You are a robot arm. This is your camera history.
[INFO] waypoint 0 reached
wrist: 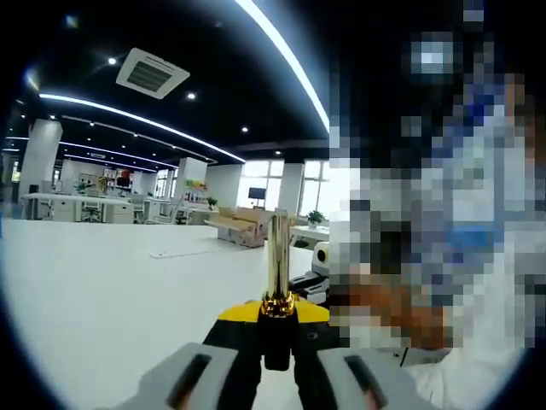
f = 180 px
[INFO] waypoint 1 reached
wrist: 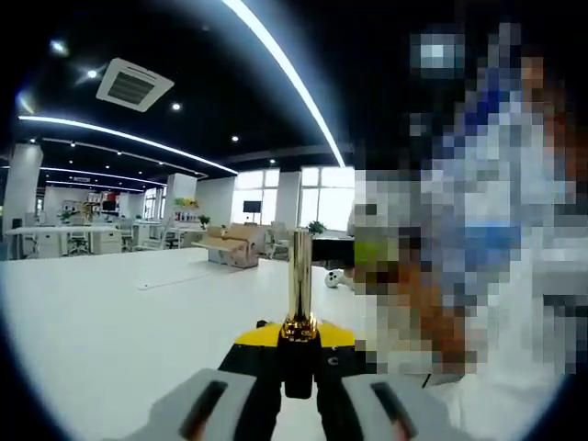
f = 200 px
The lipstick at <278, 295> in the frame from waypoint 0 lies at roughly 0.1 m from the camera.
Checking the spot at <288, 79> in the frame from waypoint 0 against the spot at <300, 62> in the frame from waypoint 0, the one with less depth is the spot at <300, 62> in the frame from waypoint 0.
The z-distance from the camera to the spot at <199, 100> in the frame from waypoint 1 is 2.3 m.
